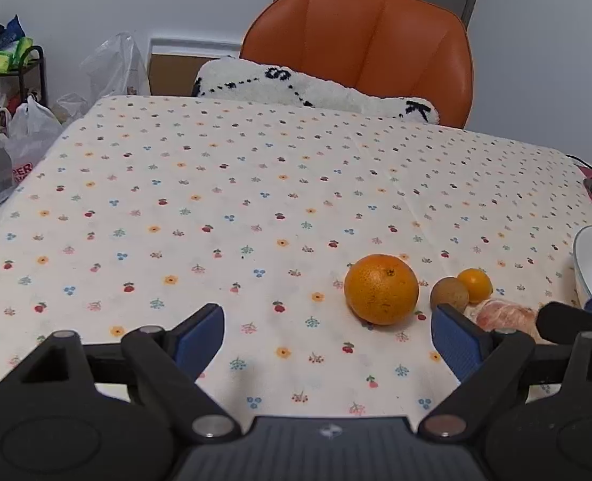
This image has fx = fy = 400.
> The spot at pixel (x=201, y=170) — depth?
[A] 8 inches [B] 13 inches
[B]
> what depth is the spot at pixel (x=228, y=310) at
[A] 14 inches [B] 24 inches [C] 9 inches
[C]
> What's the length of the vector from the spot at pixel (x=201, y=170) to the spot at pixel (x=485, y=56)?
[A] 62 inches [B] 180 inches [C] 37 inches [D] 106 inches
[A]
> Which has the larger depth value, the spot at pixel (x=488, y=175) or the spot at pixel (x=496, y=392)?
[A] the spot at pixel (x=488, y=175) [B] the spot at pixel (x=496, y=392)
[A]
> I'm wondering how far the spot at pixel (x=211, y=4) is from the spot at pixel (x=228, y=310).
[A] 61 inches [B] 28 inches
[A]
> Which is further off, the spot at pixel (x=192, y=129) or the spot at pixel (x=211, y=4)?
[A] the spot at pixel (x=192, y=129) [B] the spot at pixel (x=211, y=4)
[B]
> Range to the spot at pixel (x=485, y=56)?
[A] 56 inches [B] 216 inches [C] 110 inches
[A]
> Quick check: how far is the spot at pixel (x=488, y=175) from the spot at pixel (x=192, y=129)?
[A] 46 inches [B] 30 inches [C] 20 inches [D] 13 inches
[D]
